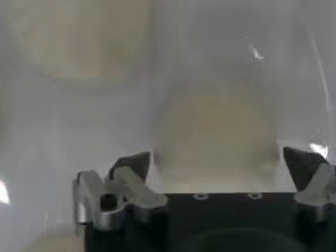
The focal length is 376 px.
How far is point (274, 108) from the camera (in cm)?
25.3
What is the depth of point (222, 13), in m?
0.235
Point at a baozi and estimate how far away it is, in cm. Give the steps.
Pixel: (80, 7)
Endpoints: (9, 4), (150, 4)
Apparent size = 150 − 9 = 141 px
True size ≈ 8.0 cm
Depth = focal length × true size / apparent size = 376 × 8.0 / 141 = 21.3 cm
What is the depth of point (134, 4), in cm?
22.8
